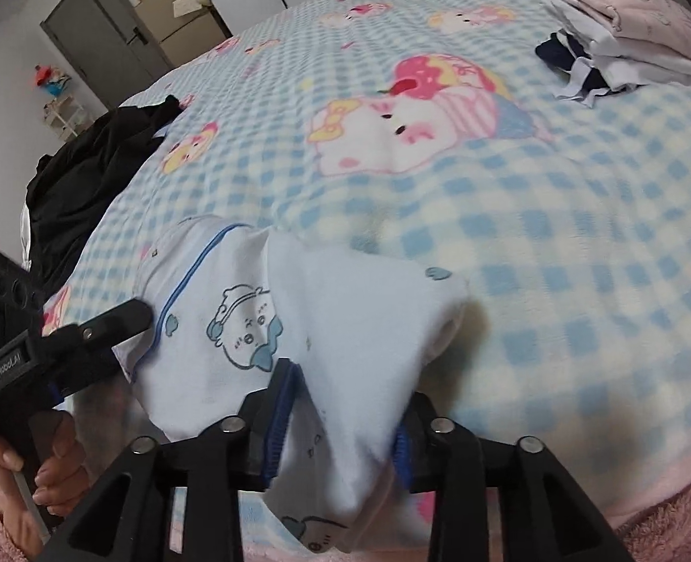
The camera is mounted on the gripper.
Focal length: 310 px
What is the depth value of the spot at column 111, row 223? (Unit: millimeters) Around 324 millimeters.
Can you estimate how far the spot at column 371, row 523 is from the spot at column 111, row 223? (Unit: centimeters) Around 44.5 centimeters, point to point.
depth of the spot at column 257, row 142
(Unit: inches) Depth: 11.3 inches.
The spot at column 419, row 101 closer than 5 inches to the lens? no
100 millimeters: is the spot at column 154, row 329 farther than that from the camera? yes
